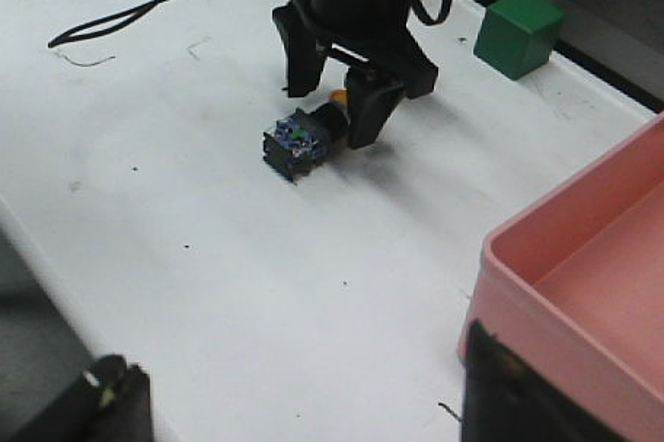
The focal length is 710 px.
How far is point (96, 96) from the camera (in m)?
0.569
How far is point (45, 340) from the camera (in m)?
1.251
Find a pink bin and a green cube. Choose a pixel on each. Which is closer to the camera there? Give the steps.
Pink bin: at (621, 284), depth ≈ 48.0 cm
Green cube: at (520, 26), depth ≈ 59.2 cm
Compare the depths: 48.0 < 59.2
Closer: pink bin
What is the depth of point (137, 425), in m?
0.107
